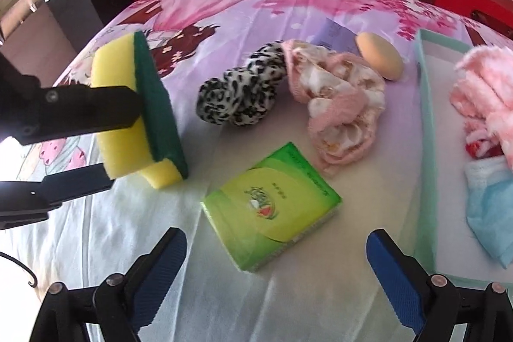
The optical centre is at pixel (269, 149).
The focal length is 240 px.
Give the green tissue pack's coordinates in the camera frame, in cm, with axes x right, y down, z forward. (0.2, 2.0, 12.1)
